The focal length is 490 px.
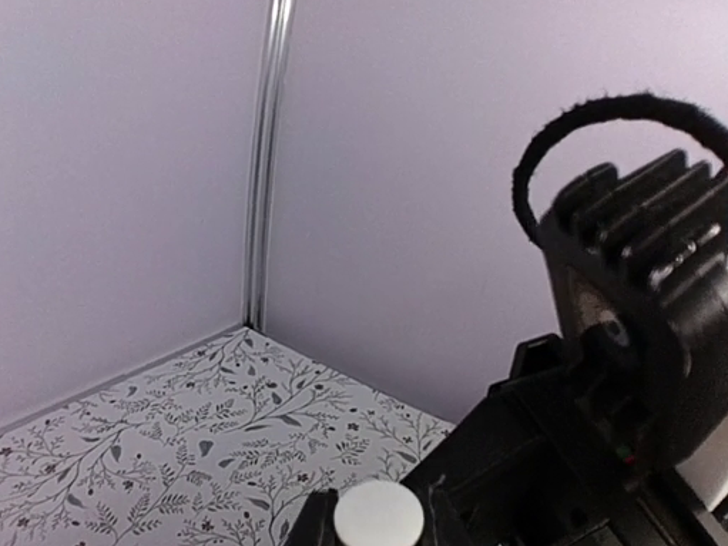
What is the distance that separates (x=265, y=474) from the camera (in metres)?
0.56

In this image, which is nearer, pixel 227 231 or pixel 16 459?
pixel 16 459

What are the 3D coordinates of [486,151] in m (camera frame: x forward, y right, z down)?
(0.636, 0.167, -0.165)

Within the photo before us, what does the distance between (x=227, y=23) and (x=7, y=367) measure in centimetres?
60.2

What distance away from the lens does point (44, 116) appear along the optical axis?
1.609ft

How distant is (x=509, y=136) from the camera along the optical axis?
0.61m

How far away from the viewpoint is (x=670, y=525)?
0.09 metres

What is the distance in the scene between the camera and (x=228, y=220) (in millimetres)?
828

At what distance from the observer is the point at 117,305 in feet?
2.20

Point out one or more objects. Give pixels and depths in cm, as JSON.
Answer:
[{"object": "white cap", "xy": [378, 529], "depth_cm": 7.5}]

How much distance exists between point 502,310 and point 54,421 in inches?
25.65

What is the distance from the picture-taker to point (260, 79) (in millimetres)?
781

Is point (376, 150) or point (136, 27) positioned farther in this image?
point (376, 150)

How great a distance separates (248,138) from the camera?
0.81 meters

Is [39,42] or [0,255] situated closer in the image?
[39,42]

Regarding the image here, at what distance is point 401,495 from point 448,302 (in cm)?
65.1

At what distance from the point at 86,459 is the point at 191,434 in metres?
0.15

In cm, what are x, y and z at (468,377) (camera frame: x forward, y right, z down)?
(73.5, 16.2, 16.2)
